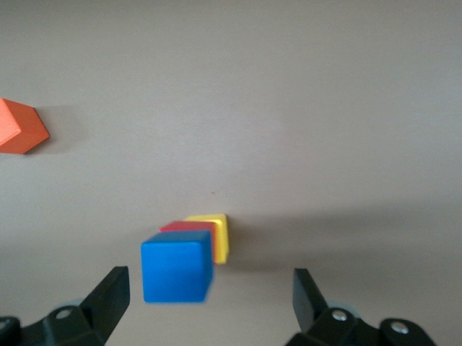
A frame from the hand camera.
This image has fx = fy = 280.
> Should the TCP slide left or right to align with the blue block at (x=177, y=270)? Tell me briefly.
My answer: left.
> Compute the distance along the gripper's forward axis from the finger tips to the blue block at (x=177, y=270). Tell me briefly.
4.3 centimetres in the pointing direction.
